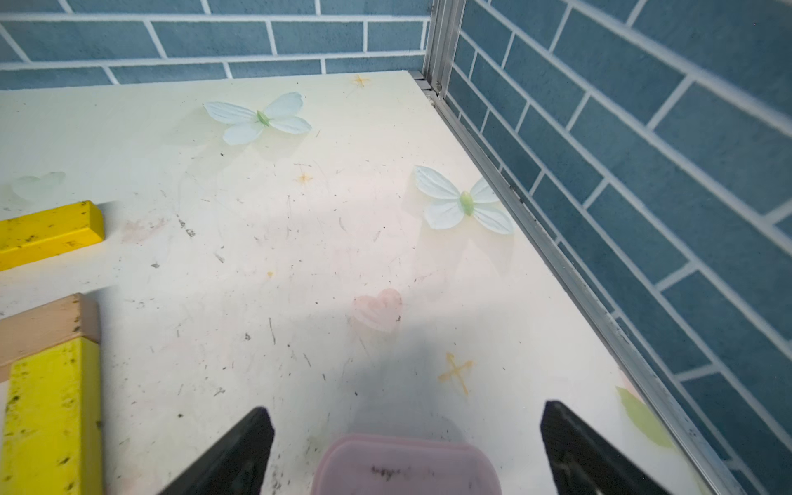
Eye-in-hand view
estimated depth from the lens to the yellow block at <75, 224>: 19.6 cm
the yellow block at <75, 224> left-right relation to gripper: left
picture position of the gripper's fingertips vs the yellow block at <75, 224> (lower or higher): lower
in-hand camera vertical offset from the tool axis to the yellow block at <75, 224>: up 1.9 cm
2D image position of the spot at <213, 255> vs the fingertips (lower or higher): higher
